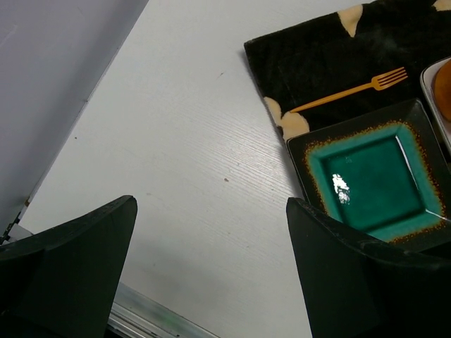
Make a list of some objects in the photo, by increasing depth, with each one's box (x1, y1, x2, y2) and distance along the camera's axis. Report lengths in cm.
1. orange round food: [433, 60, 451, 122], 39.2 cm
2. white dish: [420, 57, 451, 153], 40.3 cm
3. green square plate: [288, 100, 451, 251], 40.4 cm
4. black fuzzy cloth: [245, 0, 451, 141], 42.8 cm

